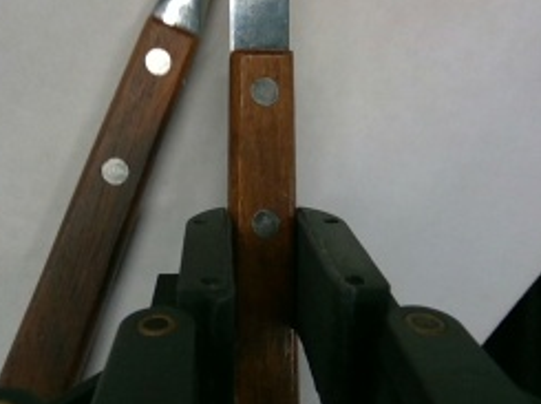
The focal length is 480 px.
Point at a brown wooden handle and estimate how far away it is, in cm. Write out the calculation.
Pixel: (49, 352)
Endpoints: (72, 200), (131, 224)
Span in the image = √((131 - 72)² + (224 - 200)²) = 64 px
Physical span ≈ 1.4 cm
Depth = focal length · physical span / span in the image = 480 · 1.4 / 64 = 10.5 cm
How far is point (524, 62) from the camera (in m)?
0.133
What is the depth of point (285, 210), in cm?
8.9
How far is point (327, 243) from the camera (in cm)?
8.1
